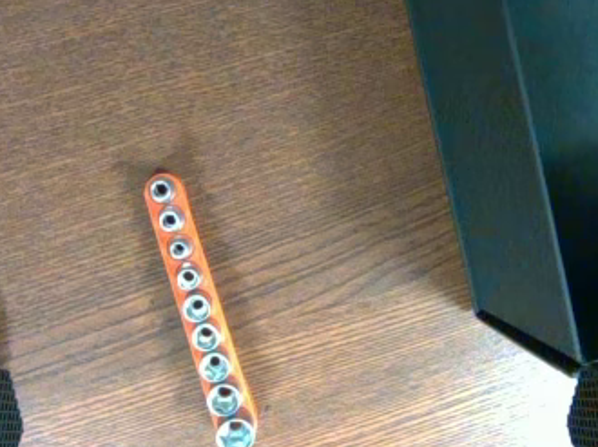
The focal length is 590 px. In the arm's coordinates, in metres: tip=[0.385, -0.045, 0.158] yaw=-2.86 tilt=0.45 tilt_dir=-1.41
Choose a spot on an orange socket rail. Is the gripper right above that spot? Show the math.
Orange socket rail: pixel (165, 198)
Where the gripper would land: (273, 262)
Error right in the image ~ -0.045 m
Error up in the image ~ 0.029 m
Image right, in the arm's axes = (cos(yaw), sin(yaw)) = (cos(-2.86), sin(-2.86)) = (-0.961, -0.278)
Image up, in the arm's axes = (-sin(yaw), cos(yaw)) = (0.278, -0.961)
Move = error right * image right + error up * image up = -0.045 * (-0.961, -0.278) + 0.029 * (0.278, -0.961) = (0.051, -0.015) m
New position = tip + move = (0.385, -0.045) + (0.051, -0.015) = (0.436, -0.060) m
Length of the move = sqrt(0.051**2 + (-0.015)**2) = 0.053 m
Lined up (within 0.02 m)? 0.053 >= 0.02, so no
